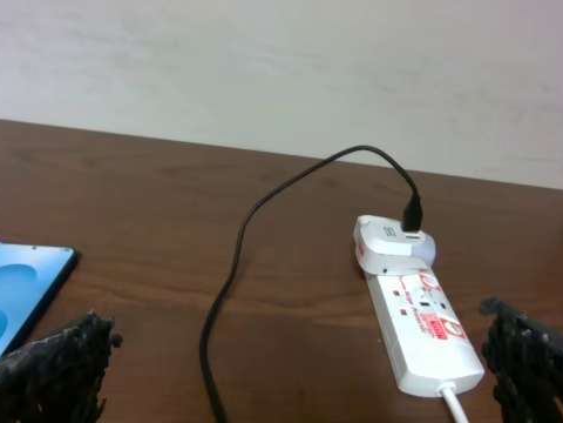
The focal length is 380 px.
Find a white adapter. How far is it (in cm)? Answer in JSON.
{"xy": [438, 368], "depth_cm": 25.7}
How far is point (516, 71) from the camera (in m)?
0.546
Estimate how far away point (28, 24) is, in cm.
50.5
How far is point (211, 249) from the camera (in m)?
0.378
